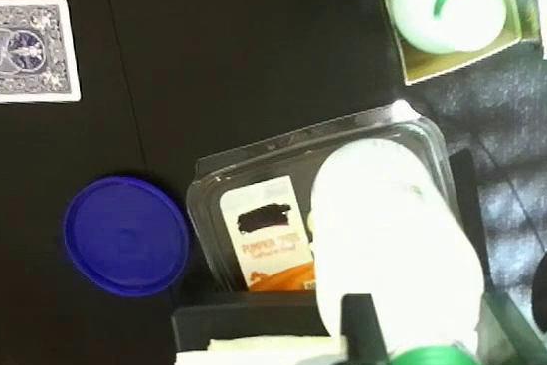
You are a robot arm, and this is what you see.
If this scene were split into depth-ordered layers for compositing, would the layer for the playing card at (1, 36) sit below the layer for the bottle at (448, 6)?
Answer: yes
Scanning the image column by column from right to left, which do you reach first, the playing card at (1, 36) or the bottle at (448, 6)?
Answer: the bottle
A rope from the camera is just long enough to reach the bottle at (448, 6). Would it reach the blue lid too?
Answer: no
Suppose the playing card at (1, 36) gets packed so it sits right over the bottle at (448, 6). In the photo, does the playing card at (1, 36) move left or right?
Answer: right
